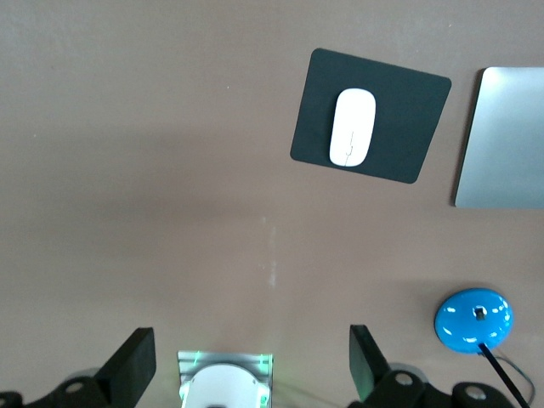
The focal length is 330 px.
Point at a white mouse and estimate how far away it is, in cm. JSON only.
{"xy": [355, 104], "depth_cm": 46.3}
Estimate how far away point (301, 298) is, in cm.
61.1
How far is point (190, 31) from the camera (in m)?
0.449
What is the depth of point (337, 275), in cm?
59.1
